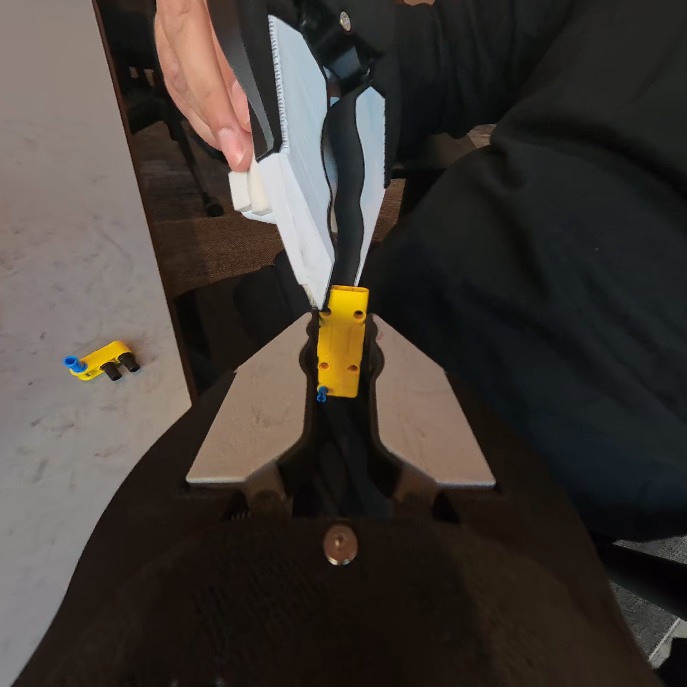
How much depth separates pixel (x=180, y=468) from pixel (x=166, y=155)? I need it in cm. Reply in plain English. Around 106.2 centimeters deeper.
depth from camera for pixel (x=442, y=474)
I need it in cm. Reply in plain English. Maybe 6.5 centimeters.
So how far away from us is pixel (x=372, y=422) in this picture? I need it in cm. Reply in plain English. 7.8 centimeters or so.
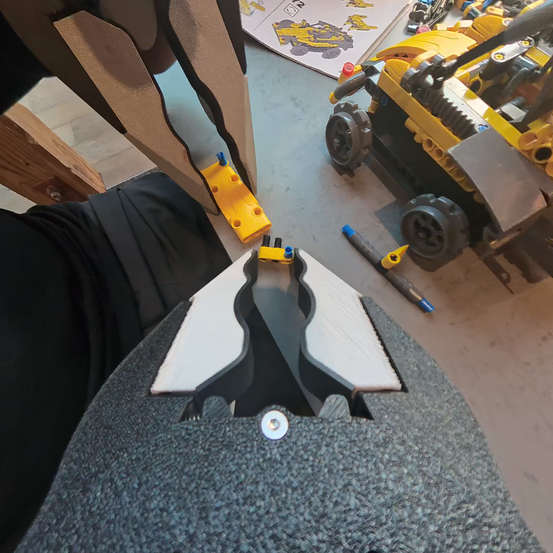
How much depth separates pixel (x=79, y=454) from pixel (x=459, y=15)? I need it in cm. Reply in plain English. Around 16.4 centimeters deeper.
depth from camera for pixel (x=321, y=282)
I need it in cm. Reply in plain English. Maybe 10.5 centimeters.
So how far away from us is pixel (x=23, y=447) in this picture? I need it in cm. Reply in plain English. 14.2 centimeters or so.
